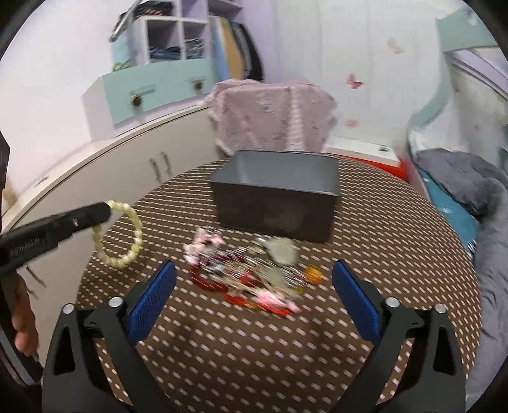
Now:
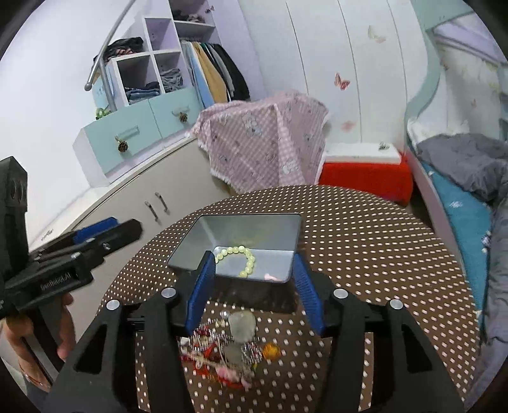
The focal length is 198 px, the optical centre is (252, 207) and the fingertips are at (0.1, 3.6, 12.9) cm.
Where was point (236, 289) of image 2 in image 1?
[272, 214]
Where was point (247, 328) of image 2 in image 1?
[288, 252]
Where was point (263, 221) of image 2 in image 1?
[297, 161]
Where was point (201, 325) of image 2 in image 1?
[232, 253]
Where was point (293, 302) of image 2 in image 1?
[330, 229]
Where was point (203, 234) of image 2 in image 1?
[236, 169]
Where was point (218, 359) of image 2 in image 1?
[259, 283]
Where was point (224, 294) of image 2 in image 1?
[255, 224]
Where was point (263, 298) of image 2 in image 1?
[299, 226]
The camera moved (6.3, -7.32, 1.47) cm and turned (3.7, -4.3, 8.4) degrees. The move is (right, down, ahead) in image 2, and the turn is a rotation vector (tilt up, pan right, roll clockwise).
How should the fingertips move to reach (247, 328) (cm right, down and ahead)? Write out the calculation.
In image 1: (288, 252)
Lens distortion: too large to triangulate
Estimated depth ≈ 17.5 cm
Right of the camera ≈ -0.5 cm
Down from the camera ≈ 12.3 cm
From the fingertips = (right, down, depth) - fingertips = (-0.5, 12.3, 17.5) - (0.1, 3.6, 12.9) = (-0.6, 8.7, 4.6) cm
Between the fingers? no
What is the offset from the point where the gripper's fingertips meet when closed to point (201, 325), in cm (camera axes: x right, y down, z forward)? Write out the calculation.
In image 1: (232, 253)
Lens distortion: too large to triangulate
Estimated depth ≈ 19.8 cm
Right of the camera ≈ -6.1 cm
Down from the camera ≈ 13.9 cm
From the fingertips = (right, down, depth) - fingertips = (-6.1, 13.9, 19.8) - (0.1, 3.6, 12.9) = (-6.2, 10.3, 6.9) cm
Between the fingers? no
